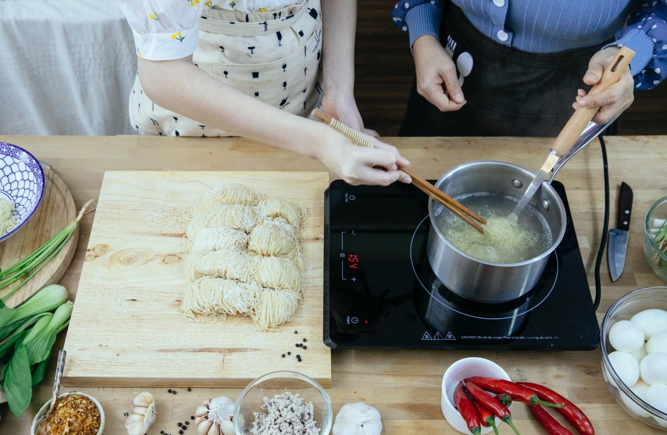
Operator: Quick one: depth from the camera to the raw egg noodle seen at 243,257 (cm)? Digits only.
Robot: 93.7
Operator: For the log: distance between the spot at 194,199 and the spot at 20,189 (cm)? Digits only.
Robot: 21.6
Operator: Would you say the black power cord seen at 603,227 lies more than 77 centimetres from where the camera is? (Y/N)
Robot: Y
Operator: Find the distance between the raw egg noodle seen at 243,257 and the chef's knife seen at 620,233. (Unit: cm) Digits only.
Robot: 46.2
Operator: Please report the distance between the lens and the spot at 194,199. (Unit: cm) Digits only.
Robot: 102.3
